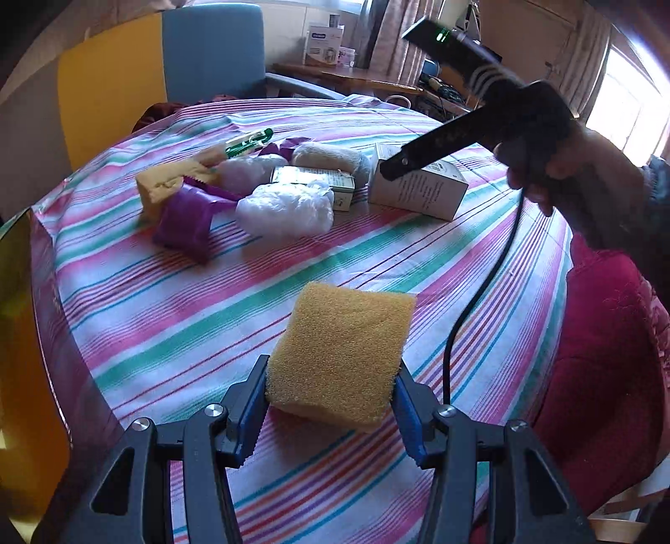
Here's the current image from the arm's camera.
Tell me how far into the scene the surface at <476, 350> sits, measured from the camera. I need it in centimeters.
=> 16.3 cm
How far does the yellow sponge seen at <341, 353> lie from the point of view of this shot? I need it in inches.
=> 4.2 in
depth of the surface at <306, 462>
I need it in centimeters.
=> 10.9 cm
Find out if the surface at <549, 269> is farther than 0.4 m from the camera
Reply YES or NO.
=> NO
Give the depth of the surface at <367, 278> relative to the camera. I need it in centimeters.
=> 18.8 cm
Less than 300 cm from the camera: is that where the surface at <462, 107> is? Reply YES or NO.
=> YES
